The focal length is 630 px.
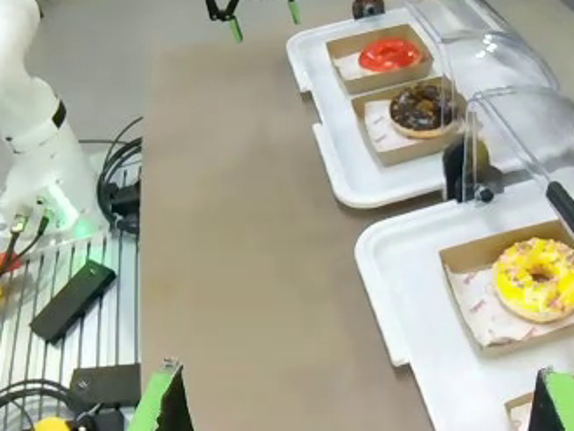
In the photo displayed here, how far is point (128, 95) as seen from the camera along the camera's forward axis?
2.723 meters

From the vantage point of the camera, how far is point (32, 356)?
88.3 centimetres

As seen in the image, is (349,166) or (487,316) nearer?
(487,316)

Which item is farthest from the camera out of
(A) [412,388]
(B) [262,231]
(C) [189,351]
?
(B) [262,231]

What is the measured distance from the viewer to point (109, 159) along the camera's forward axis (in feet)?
3.660

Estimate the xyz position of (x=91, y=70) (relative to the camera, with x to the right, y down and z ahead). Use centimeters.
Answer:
(-98.0, -71.6, 301.1)

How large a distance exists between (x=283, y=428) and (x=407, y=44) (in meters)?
0.612

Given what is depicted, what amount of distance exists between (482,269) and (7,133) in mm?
757

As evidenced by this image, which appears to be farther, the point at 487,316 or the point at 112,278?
the point at 112,278

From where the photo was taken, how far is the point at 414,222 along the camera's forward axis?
0.679m

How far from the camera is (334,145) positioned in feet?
2.727

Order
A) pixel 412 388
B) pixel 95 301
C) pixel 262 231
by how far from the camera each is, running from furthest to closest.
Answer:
pixel 95 301, pixel 262 231, pixel 412 388

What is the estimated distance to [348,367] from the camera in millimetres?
597

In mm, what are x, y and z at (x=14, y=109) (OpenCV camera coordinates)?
(-423, -163, 914)

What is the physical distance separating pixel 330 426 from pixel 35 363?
519 mm

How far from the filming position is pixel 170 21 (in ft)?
10.519

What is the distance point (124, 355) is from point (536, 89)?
62.9 centimetres

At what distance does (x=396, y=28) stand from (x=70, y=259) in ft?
2.151

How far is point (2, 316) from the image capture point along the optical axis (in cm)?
95.7

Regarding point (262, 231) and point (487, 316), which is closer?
point (487, 316)

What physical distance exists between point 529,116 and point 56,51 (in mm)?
3276

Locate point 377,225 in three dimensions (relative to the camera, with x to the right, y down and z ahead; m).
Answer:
(0.098, 0.011, 0.682)

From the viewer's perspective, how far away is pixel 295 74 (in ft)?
3.133
